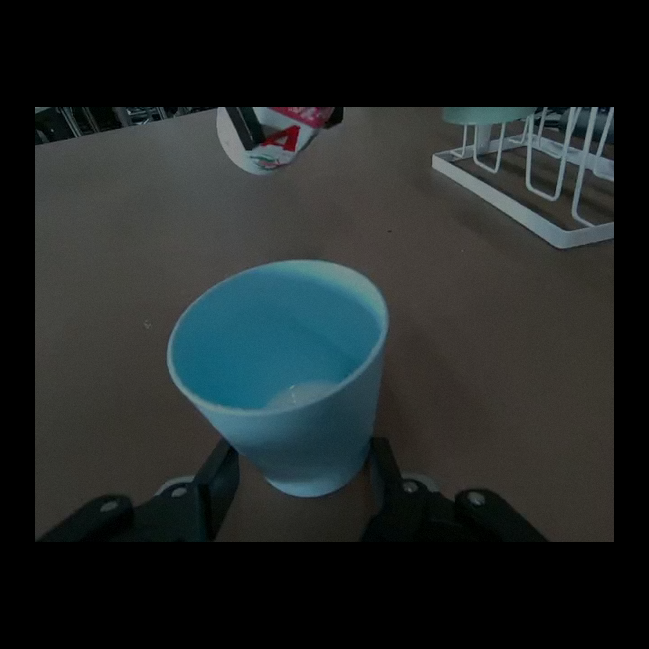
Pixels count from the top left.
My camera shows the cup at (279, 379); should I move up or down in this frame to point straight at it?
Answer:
Up
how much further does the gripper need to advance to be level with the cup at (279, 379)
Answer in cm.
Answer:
1.9 centimeters
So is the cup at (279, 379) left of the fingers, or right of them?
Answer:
Left
